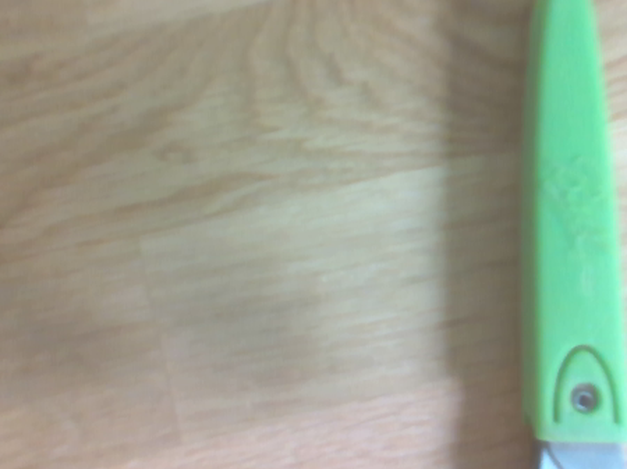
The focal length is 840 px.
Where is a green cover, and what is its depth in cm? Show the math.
Location: (574, 237)
Edge pixels: (524, 203), (615, 198)
Apparent size = √((615 - 524)² + (203 - 198)²) = 91 px
Physical size ≈ 1.9 cm
Depth = focal length · physical size / apparent size = 840 · 1.9 / 91 = 17.5 cm
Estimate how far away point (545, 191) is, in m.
0.183
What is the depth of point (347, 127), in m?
0.205
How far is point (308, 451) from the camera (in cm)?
19.7
